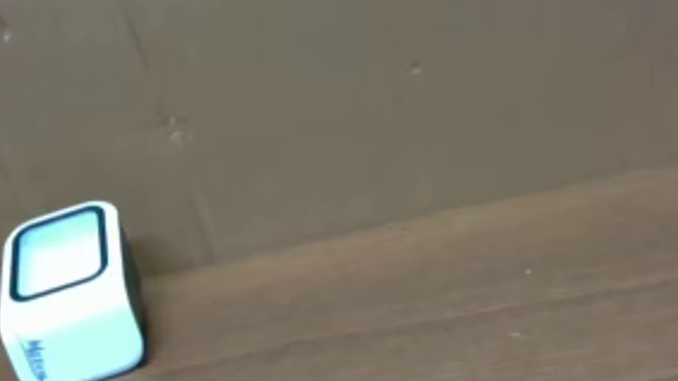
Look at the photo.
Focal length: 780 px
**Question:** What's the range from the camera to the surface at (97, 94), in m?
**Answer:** 0.605

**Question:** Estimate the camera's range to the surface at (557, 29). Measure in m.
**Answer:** 0.575

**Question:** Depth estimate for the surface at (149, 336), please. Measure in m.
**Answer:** 0.552

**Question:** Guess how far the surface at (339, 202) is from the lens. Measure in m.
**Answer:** 0.628

